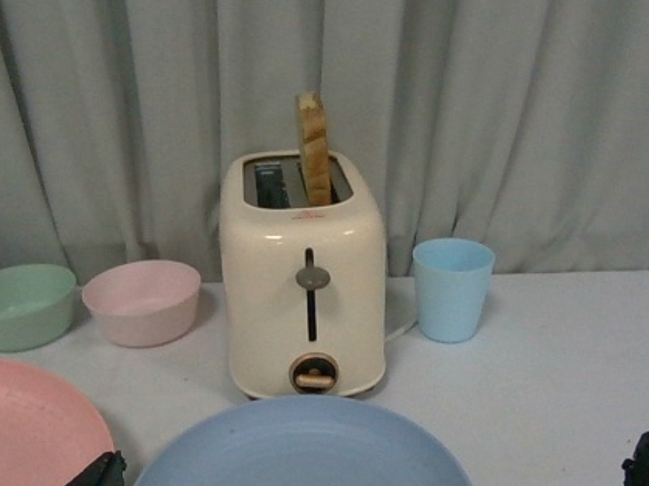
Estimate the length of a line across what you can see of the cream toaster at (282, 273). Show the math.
Physical span ≈ 12.7 cm
Endpoints: (222, 275), (385, 271)
Apparent span = √((385 − 222)² + (275 − 271)²) = 163 px
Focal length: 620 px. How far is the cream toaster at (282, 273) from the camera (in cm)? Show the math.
Distance = focal length × physical span ÷ apparent span = 620 × 12.7 ÷ 163 = 48.3 cm
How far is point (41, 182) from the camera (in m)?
0.648
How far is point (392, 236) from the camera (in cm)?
68.7
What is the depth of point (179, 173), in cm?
62.6
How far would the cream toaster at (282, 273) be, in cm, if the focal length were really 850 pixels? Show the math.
Distance = focal length × physical span ÷ apparent span = 850 × 12.7 ÷ 163 = 66.2 cm
